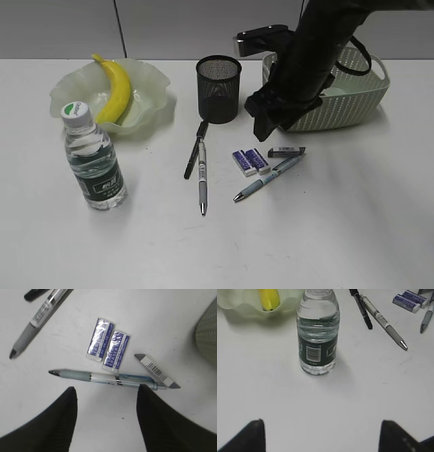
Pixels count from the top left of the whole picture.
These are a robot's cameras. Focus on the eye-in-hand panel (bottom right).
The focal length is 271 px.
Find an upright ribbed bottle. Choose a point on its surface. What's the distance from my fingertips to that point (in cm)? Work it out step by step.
Where the fingertips would meet: pixel (321, 447), depth: about 12.0 cm
Upright ribbed bottle: pixel (317, 326), depth: about 34.7 cm
Forward = object depth - fingertip depth = 34.7 - 12.0 = 22.7 cm
Right of the fingertips: about 0.0 cm
Down from the fingertips: about -8.6 cm
Total distance = sqrt(forward^2 + right^2 + down^2) = sqrt(22.7^2 + 0.0^2 + (-8.6)^2) = 24.3 cm
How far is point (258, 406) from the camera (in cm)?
39.0
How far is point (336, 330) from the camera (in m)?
0.37
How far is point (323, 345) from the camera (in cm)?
36.9
